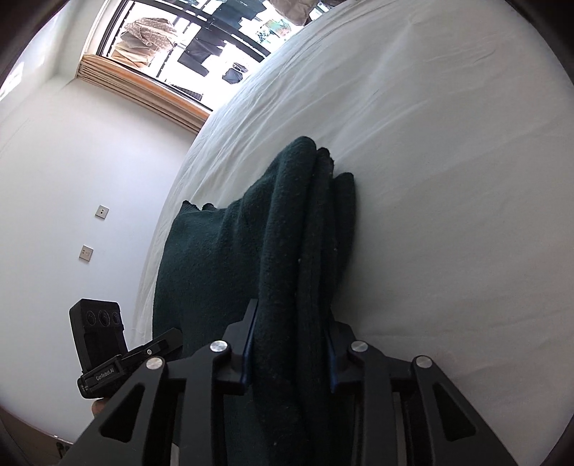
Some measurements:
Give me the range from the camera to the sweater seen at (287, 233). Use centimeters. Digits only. 10.4
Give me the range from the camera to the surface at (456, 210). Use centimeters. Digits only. 8.4
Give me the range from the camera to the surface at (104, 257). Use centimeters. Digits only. 108.8
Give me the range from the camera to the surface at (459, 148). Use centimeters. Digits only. 8.9
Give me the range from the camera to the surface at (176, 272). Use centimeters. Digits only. 20.7
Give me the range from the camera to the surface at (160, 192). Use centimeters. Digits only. 158.0
